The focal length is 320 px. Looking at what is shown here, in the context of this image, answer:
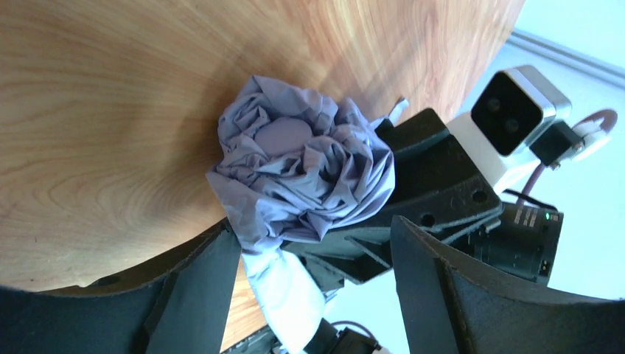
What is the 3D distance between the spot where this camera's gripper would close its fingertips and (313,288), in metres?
0.069

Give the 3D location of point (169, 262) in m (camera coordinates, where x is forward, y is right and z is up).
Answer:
(0.087, -0.041, -0.023)

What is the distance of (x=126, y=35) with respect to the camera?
0.084 meters

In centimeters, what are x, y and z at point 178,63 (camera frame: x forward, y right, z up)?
(10.1, -4.5, 3.7)

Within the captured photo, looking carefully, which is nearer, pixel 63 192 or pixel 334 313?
pixel 63 192

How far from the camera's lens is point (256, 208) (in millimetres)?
116

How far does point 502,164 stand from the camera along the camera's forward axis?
0.200 m

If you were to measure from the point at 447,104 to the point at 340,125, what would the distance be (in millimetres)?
517

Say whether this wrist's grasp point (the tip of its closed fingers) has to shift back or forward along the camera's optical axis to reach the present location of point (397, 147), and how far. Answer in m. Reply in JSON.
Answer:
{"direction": "forward", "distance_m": 0.049}

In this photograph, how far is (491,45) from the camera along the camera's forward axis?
0.608m

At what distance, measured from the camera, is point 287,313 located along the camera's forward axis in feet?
0.577

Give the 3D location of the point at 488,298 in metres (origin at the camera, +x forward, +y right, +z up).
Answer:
(0.064, 0.034, -0.024)

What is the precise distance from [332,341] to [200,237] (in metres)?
0.477

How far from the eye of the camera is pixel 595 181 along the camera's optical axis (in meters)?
0.696

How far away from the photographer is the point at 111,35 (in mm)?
81

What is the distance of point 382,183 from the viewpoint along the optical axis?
142mm

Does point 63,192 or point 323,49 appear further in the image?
point 323,49

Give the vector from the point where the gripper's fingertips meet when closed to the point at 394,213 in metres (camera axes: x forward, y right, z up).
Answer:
(0.027, 0.044, -0.001)

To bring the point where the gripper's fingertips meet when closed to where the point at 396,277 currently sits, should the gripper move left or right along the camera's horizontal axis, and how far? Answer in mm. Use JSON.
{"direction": "right", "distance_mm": 34}

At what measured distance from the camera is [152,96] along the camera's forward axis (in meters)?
0.100

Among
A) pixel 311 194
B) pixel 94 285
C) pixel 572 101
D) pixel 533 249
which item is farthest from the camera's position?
pixel 572 101

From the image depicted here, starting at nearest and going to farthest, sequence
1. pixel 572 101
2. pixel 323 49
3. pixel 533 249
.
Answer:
pixel 323 49, pixel 533 249, pixel 572 101

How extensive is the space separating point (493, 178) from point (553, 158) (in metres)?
0.033

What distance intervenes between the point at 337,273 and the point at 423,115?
11.6 centimetres

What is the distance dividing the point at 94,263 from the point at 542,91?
9.23 inches

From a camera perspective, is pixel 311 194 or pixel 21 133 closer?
pixel 21 133
